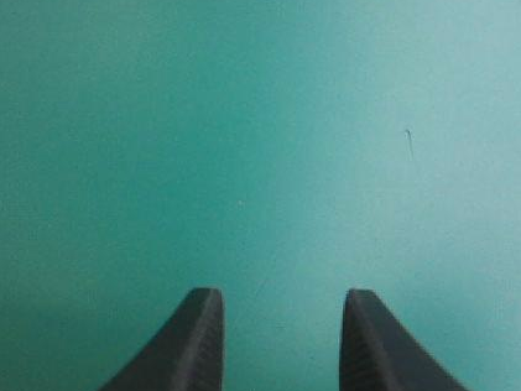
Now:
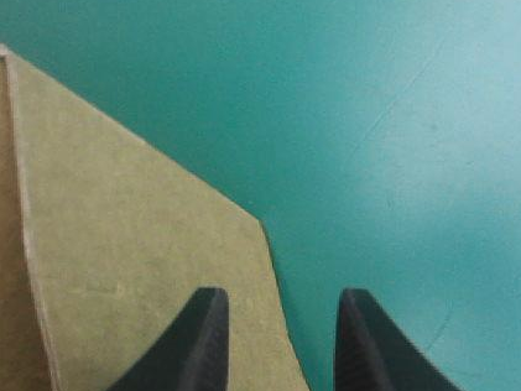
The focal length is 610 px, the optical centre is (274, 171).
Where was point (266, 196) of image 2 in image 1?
out of view
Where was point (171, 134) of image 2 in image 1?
[57, 351]
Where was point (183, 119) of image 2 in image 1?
[68, 336]
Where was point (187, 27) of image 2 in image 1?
[65, 254]
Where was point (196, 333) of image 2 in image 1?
on the gripper
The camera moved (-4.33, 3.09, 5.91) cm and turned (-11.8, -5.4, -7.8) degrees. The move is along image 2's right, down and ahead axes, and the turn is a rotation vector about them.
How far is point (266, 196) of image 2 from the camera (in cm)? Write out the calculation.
Match in image 1: out of view, so can't triangulate
Depth ≈ 28.7 cm
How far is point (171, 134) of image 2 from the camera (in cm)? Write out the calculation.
Match in image 1: (57, 351)
Lens distortion: small
With the camera's turn undone = (57, 351) rotated by (11.8, 5.4, 7.8) degrees = (113, 193)
Parallax in y = 193 − 134 = 59 px
Pixels from centre = 193 − 171 = 22 px
Depth = (focal length × move down − pixels from centre × move ahead) / parallax = (610 × 3.09 − 22 × 5.91) / 59 = (1884.9 − 130.02) / 59 = 1754.88 / 59 = 29.7 cm
